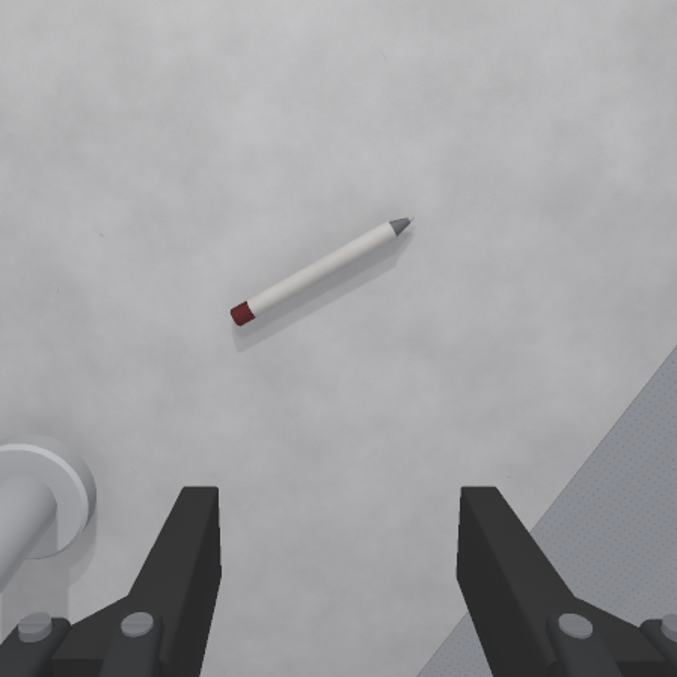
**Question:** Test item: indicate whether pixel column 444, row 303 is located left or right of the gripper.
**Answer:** right

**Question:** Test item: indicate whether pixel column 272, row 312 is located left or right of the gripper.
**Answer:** left

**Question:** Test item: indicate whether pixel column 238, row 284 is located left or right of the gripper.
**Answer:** left

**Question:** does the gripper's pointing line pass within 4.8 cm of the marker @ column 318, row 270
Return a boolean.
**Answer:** true

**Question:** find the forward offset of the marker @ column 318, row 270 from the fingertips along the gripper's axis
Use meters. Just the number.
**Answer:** 0.269

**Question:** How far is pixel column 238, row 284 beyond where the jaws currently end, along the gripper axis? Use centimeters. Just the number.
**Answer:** 28.3

